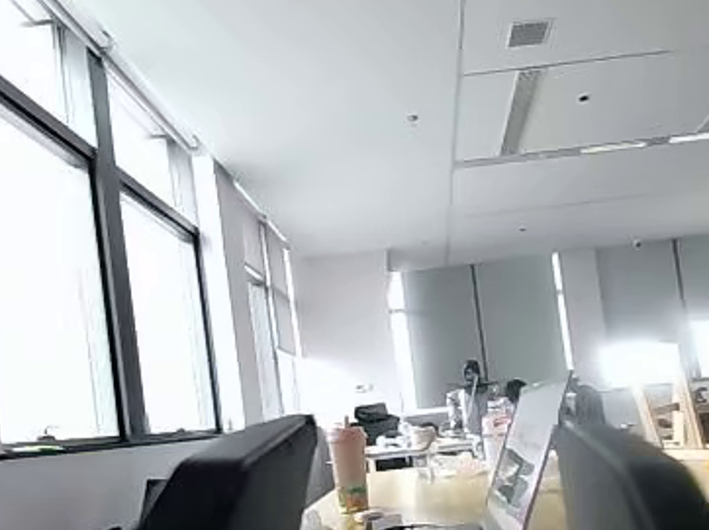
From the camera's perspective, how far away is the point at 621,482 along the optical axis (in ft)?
0.213

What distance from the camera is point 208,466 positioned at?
7.3 cm

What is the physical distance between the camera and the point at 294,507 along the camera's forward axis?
0.281ft

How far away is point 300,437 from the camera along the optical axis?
0.091 m

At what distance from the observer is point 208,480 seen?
70 millimetres

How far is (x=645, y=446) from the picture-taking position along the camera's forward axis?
0.072 metres
